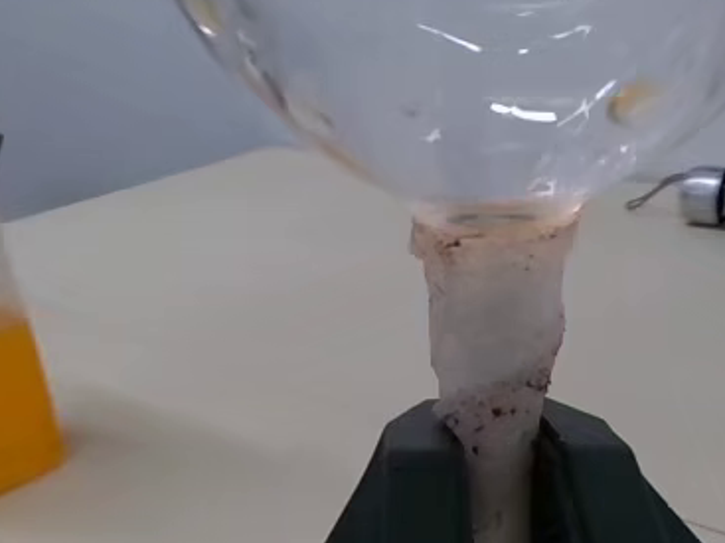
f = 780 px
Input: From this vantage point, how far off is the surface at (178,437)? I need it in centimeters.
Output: Somewhere near 32.1 cm.
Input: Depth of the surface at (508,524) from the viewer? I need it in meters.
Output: It's 0.083 m away.
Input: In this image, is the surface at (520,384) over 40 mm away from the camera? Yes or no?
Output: Yes
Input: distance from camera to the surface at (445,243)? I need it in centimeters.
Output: Close to 8.0 cm.
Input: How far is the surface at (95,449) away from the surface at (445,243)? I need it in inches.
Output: 11.0 in
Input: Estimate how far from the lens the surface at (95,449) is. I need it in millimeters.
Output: The surface at (95,449) sits about 321 mm away.
